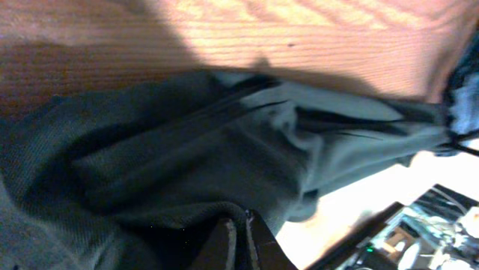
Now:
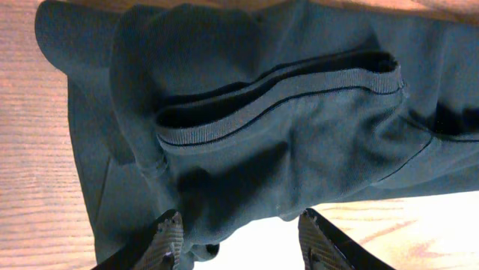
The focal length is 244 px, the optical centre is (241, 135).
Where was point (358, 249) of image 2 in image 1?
on the gripper
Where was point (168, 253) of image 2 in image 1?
on the gripper
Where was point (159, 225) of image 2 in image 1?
on the gripper
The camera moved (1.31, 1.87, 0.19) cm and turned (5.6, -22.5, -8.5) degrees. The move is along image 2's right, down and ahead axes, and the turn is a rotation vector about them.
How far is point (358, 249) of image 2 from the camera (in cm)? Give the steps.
In image 1: it moves with the camera, so can't triangulate
Depth by eye ≈ 6.5 cm
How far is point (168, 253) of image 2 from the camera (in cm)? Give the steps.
In image 1: it moves with the camera, so can't triangulate
Depth by eye ≈ 8.1 cm
